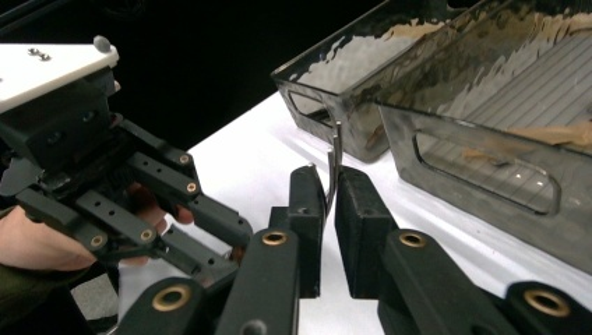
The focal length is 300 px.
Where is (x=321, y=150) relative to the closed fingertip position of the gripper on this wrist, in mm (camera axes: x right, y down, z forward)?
(20, -26, 225)

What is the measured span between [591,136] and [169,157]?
0.277 m

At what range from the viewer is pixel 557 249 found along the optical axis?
156 millimetres

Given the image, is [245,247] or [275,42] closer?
[245,247]

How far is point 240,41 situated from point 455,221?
3.014ft

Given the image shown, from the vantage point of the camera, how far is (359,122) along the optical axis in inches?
10.16

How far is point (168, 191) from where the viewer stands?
18.0 centimetres

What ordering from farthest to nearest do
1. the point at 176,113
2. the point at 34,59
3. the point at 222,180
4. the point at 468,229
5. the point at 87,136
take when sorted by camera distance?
the point at 176,113 > the point at 222,180 > the point at 468,229 > the point at 87,136 > the point at 34,59

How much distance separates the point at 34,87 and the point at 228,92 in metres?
0.898

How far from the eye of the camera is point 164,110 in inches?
37.27

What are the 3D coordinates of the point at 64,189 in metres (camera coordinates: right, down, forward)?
(-0.124, 0.012, 0.161)

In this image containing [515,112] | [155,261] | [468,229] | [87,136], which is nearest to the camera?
[87,136]

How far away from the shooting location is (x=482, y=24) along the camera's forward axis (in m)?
0.243

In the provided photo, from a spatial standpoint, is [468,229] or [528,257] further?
[468,229]

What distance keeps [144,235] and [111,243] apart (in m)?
0.017

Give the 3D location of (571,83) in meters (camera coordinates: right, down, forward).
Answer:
(0.230, -0.070, 0.252)

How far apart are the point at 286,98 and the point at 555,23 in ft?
0.896

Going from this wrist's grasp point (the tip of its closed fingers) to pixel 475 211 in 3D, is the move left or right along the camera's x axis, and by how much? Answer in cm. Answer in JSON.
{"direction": "right", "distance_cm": 10.6}

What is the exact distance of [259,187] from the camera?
335 millimetres

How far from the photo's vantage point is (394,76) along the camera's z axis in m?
0.253

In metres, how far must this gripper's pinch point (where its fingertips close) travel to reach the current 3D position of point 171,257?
0.091

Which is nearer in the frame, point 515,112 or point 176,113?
point 515,112

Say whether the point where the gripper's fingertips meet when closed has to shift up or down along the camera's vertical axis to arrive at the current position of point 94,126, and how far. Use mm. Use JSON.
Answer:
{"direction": "up", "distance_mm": 30}

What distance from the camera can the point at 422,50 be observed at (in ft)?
0.845

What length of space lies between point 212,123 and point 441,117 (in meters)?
0.937

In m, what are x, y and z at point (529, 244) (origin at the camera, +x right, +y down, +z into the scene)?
(0.134, 0.044, 0.172)

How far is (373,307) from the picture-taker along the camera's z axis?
0.606ft
